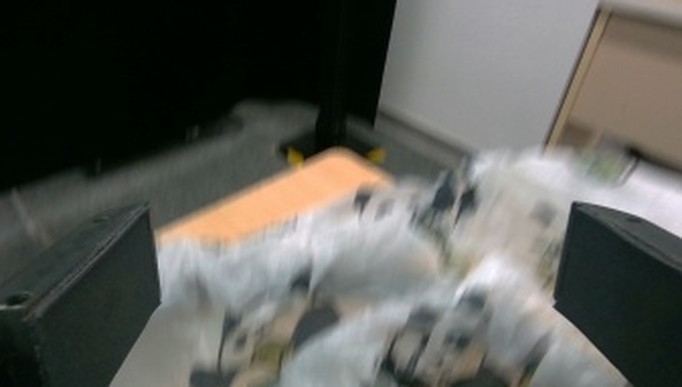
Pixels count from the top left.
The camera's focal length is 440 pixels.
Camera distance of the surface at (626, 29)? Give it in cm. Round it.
About 124 cm.
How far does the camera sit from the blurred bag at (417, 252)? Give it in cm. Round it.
About 14 cm.
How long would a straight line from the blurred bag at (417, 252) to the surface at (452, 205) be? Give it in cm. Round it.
About 2 cm.
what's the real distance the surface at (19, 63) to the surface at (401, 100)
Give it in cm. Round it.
About 137 cm.
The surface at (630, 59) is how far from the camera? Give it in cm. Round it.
About 127 cm.
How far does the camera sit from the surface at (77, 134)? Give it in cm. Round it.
About 136 cm.
